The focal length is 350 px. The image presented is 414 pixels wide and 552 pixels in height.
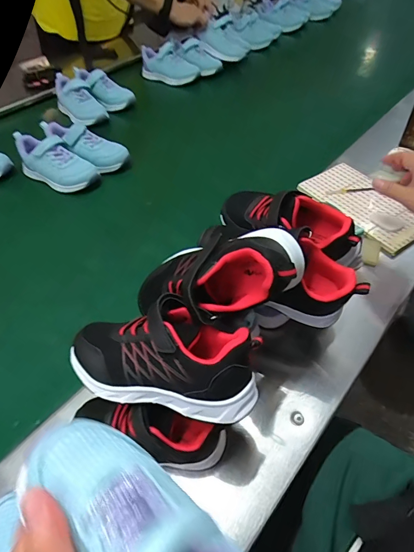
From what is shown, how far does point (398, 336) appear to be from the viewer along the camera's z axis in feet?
3.773

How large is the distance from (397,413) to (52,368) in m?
1.063

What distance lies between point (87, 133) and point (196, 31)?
586 mm

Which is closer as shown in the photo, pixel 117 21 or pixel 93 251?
pixel 93 251

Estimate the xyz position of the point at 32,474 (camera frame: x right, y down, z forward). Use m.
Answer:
(-0.092, 0.105, 0.184)

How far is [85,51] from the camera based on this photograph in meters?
1.142

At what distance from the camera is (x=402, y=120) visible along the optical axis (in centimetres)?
86.8

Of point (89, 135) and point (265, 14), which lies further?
point (265, 14)

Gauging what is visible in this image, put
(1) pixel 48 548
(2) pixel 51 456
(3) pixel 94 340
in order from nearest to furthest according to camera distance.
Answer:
1. (1) pixel 48 548
2. (2) pixel 51 456
3. (3) pixel 94 340

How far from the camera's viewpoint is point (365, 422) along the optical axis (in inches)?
42.38

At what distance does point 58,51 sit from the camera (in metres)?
1.164

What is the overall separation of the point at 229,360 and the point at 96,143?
0.600 meters

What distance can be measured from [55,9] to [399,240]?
118.2 centimetres

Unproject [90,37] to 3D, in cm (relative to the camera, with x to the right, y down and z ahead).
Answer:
(-39.4, -80.7, 118.3)

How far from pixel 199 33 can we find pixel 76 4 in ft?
1.233

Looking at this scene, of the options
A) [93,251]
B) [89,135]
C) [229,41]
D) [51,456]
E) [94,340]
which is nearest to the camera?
[51,456]

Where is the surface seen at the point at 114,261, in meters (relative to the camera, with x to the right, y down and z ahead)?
(-0.157, -0.025, 0.596)

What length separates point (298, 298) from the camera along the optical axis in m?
0.384

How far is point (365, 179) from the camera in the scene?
0.650 metres

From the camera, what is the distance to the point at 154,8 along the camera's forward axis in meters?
0.962

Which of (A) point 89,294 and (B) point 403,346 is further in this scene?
(B) point 403,346

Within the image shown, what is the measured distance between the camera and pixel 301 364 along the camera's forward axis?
48.5cm

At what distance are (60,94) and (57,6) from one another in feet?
1.303
